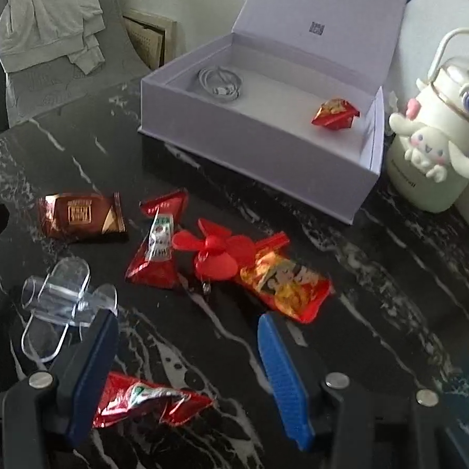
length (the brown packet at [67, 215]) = 64 millimetres.
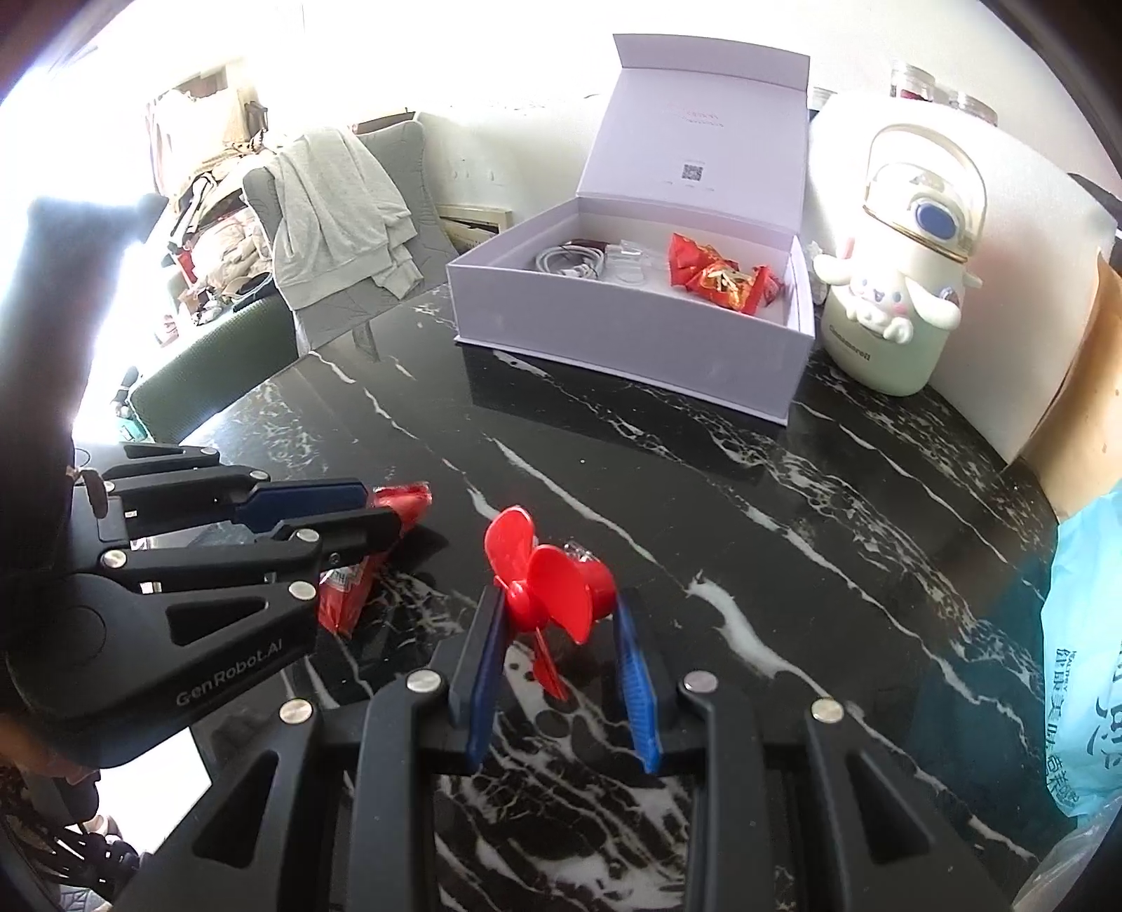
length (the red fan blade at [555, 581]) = 22 millimetres.
